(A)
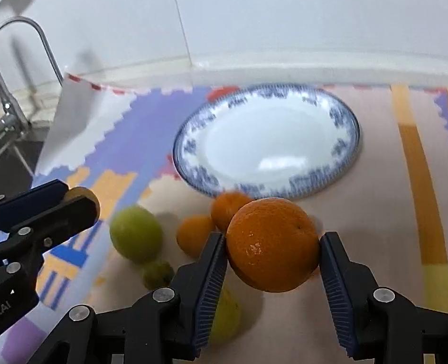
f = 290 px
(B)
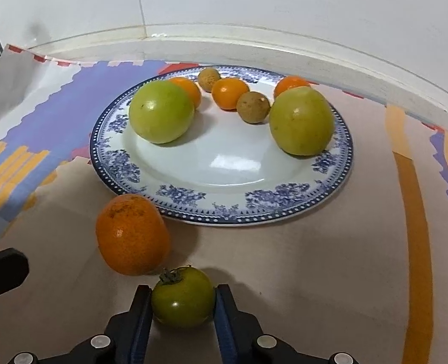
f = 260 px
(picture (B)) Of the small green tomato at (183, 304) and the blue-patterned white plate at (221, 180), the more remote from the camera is the blue-patterned white plate.
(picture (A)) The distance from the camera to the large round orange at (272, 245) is 4.2 in.
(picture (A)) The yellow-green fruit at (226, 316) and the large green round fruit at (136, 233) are 4.3 in apart.
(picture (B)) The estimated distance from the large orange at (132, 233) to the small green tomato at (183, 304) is 1.5 in.
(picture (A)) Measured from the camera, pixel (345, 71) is 14.2 in away.
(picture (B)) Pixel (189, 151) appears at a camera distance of 7.8 in.
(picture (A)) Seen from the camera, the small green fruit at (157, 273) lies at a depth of 8.7 in.
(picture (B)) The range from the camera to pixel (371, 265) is 5.4 in.
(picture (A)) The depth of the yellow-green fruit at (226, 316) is 6.8 in.
